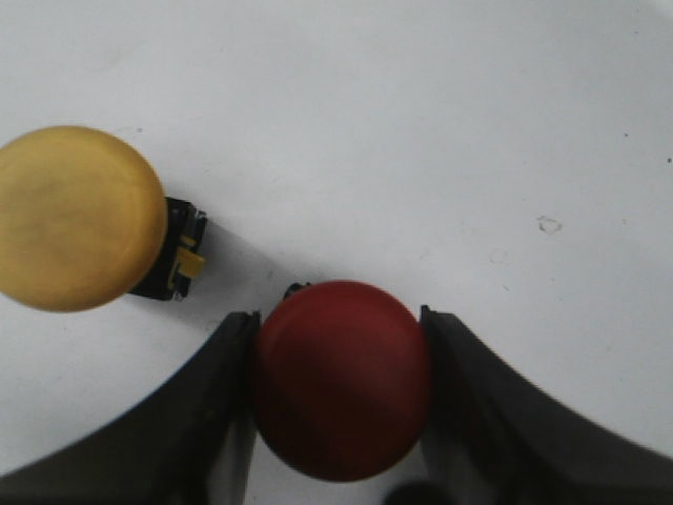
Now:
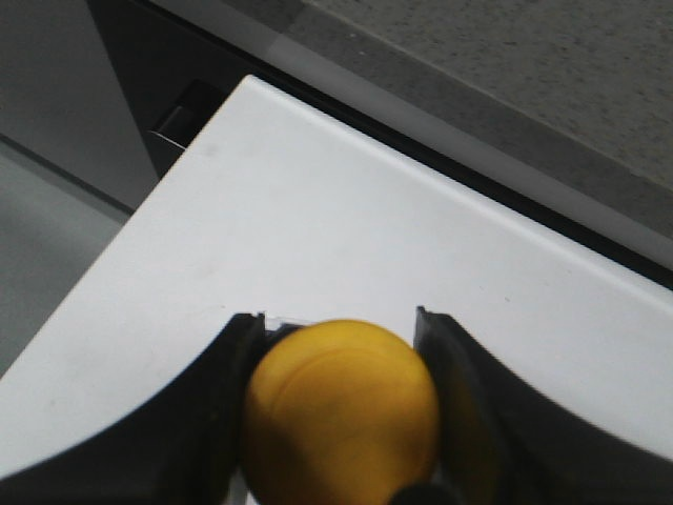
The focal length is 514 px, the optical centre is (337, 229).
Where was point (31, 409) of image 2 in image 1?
out of view
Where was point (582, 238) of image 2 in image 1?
out of view
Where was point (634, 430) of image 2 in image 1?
out of view
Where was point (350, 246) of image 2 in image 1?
[392, 35]
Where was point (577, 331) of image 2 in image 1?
out of view
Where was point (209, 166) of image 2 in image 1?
out of view
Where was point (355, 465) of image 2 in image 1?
moved
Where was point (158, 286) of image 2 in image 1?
[20, 74]
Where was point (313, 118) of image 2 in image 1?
out of view
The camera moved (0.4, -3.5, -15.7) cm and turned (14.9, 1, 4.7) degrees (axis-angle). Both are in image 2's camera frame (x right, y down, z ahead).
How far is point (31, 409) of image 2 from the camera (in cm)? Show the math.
In image 1: out of view, so can't triangulate
Estimated depth ≈ 30.5 cm
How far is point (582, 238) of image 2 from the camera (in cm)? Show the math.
In image 1: out of view, so can't triangulate
Estimated depth ≈ 38.8 cm
